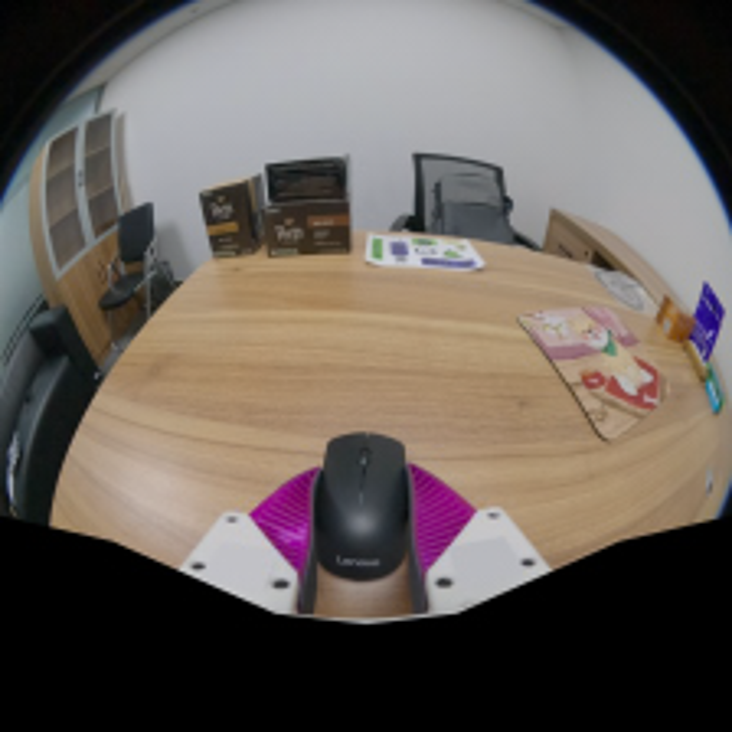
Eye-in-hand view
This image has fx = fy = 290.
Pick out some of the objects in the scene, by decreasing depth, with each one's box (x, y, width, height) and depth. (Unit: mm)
1. black chair: [392, 154, 147, 98]; 942 mm
2. white printed paper: [366, 235, 118, 36]; 470 mm
3. brown cardboard box: [265, 199, 88, 59]; 424 mm
4. brown cardboard box: [199, 176, 66, 82]; 408 mm

